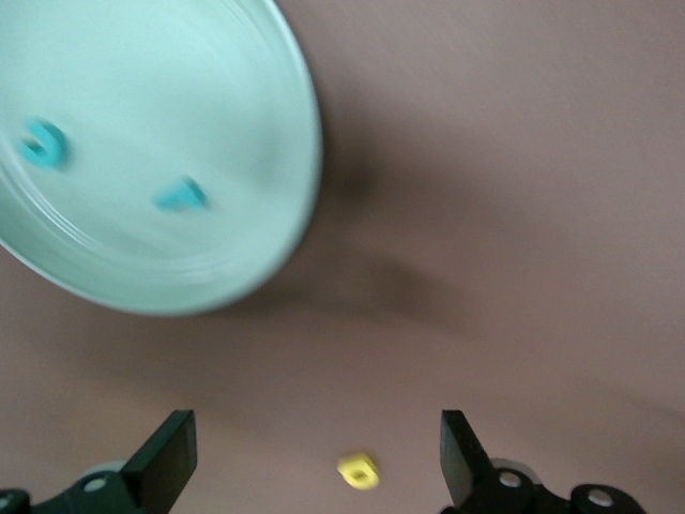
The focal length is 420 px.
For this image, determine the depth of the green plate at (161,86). About 208 millimetres
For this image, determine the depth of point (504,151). About 212 millimetres
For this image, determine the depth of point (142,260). About 248 millimetres
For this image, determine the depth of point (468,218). About 228 millimetres
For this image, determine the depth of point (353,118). About 211 millimetres
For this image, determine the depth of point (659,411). About 272 millimetres
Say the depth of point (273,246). About 220 millimetres
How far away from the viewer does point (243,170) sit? About 222 millimetres
